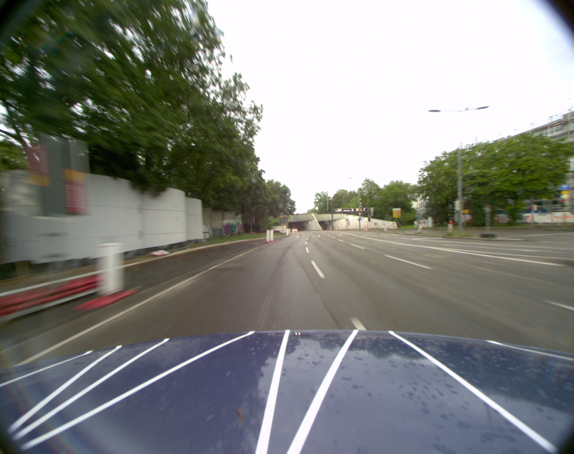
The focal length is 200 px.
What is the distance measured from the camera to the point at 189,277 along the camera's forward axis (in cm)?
700

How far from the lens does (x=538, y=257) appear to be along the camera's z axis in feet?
26.7

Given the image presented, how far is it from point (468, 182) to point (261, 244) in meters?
35.4

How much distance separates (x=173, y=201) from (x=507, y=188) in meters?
42.5

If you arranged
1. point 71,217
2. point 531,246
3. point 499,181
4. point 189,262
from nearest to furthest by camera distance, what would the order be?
1. point 71,217
2. point 189,262
3. point 531,246
4. point 499,181

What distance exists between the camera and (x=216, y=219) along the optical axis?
3030 centimetres

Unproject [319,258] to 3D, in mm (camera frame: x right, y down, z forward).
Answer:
(1590, 1462, 10225)

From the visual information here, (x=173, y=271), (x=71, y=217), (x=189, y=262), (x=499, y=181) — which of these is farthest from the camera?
(x=499, y=181)

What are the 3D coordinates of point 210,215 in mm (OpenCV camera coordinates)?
(-10115, -1730, 26094)

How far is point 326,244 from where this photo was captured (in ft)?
55.2

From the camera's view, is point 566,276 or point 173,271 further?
point 173,271

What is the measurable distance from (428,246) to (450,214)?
138 feet

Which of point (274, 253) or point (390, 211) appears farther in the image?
point (390, 211)

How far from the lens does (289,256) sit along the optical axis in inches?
446

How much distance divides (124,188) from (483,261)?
16734 mm

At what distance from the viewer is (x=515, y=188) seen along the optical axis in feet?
95.2

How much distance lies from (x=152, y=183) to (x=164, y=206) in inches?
75.3

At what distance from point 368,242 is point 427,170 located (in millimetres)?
31528

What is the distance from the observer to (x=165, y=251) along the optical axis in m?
12.5

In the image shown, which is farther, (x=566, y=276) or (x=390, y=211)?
(x=390, y=211)

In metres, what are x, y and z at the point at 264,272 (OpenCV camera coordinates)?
(-0.87, 1.60, 7.49)

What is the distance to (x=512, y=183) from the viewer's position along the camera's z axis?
3023 cm

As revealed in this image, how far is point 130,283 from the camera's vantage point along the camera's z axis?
637 centimetres
